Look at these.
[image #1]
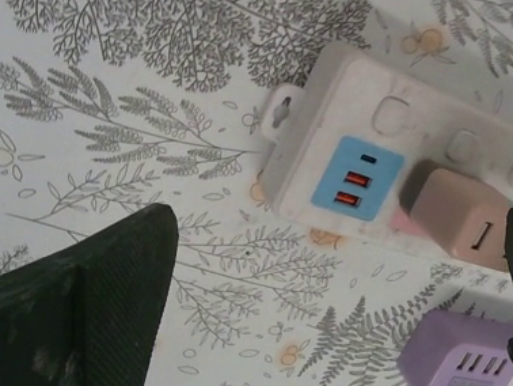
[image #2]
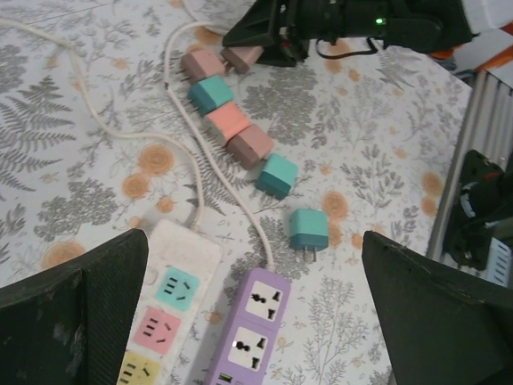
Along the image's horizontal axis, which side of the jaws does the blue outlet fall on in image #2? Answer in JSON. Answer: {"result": "left"}
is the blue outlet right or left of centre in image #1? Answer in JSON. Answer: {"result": "right"}
